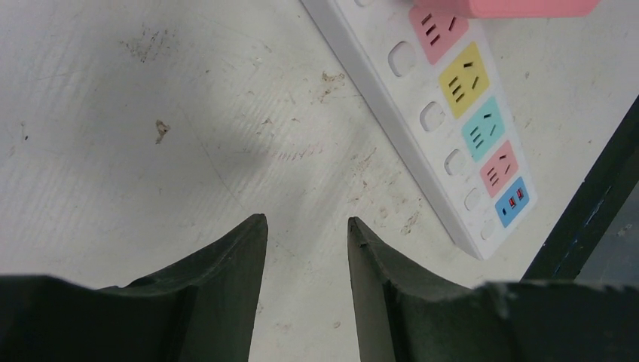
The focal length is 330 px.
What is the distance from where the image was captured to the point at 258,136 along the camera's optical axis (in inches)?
7.18

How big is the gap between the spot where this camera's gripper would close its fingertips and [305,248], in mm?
79

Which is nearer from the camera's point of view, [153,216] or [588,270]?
[153,216]

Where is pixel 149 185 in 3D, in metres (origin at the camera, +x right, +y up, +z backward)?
(-0.085, 0.000, -0.165)

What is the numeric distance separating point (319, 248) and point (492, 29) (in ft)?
0.664

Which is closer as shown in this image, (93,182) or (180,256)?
(93,182)

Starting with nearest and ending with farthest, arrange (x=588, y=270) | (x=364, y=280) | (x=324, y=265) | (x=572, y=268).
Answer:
(x=364, y=280) < (x=324, y=265) < (x=572, y=268) < (x=588, y=270)

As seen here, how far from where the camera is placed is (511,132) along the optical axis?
23.7 cm

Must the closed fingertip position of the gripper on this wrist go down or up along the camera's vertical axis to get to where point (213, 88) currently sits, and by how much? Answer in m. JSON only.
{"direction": "up", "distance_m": 0.065}

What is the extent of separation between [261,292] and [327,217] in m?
0.067

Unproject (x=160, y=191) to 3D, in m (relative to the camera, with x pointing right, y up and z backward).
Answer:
(-0.081, -0.003, -0.168)

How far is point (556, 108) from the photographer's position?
305 mm

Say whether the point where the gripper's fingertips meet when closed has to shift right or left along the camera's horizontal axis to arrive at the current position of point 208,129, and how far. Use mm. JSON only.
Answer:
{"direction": "left", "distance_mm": 52}

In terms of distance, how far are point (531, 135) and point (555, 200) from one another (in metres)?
0.113

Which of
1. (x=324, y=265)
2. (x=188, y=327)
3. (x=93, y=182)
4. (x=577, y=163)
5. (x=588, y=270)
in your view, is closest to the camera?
(x=188, y=327)

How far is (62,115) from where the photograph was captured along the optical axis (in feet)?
0.455

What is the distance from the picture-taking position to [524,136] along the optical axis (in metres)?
0.297

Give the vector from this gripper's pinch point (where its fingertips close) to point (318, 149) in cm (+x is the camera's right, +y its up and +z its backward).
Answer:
(0.6, 3.9, -5.3)

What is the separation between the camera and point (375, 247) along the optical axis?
0.336 feet

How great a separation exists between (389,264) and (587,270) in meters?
0.542

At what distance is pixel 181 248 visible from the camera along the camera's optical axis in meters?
0.184

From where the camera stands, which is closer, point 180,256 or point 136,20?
point 136,20

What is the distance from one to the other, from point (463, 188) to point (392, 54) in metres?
0.114

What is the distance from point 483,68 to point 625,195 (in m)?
0.406

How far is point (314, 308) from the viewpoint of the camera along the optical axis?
247 millimetres

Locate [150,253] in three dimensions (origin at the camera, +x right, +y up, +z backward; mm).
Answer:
(-91, -37, -176)

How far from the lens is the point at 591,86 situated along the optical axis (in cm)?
32.0
